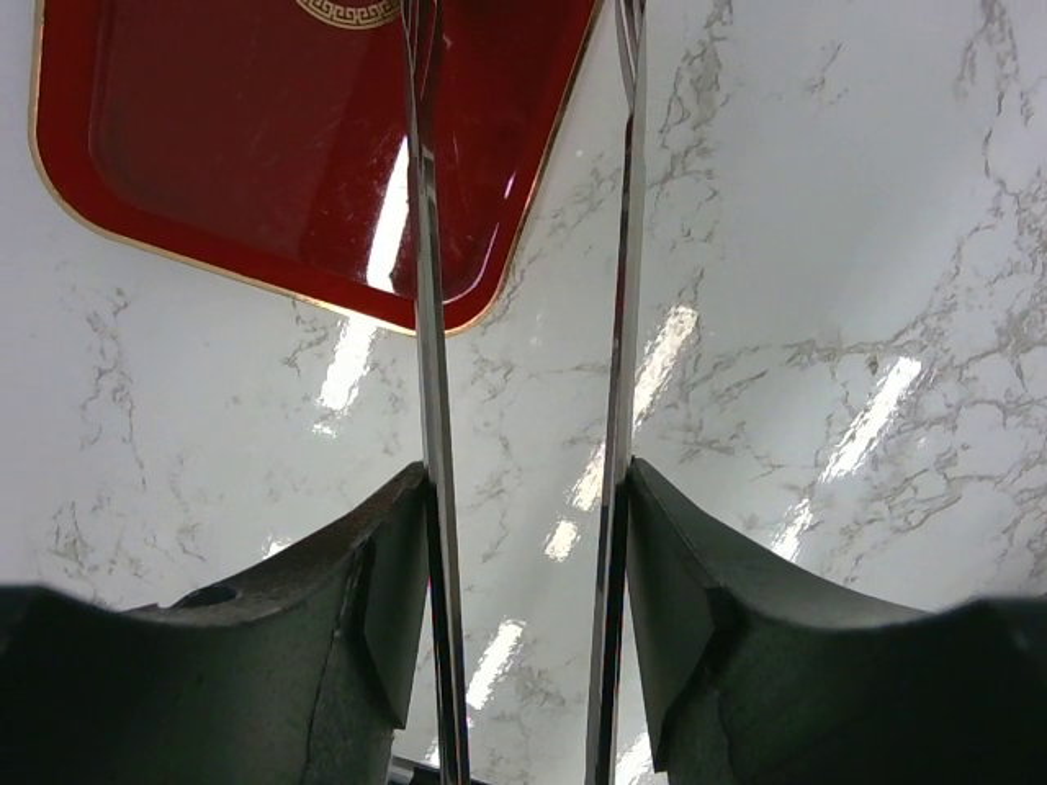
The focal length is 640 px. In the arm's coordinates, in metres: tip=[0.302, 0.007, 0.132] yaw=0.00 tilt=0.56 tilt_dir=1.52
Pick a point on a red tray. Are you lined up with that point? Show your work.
Red tray: pixel (223, 134)
Where the gripper would land: (520, 347)
Offset right in the picture ~ -0.107 m
Offset up in the picture ~ 0.083 m
Picture right, in the arm's axes = (cos(yaw), sin(yaw)) = (cos(0.00), sin(0.00)) = (1.000, 0.000)
Picture up, in the arm's axes = (-sin(yaw), cos(yaw)) = (0.000, 1.000)
Move = offset right * picture right + offset up * picture up = -0.107 * (1.000, 0.000) + 0.083 * (0.000, 1.000) = (-0.107, 0.083) m
Target = tip + move = (0.302, 0.007) + (-0.107, 0.083) = (0.195, 0.090) m
Length of the move = sqrt((-0.107)**2 + 0.083**2) = 0.135 m
Lined up (within 0.02 m)? 0.135 >= 0.02, so no
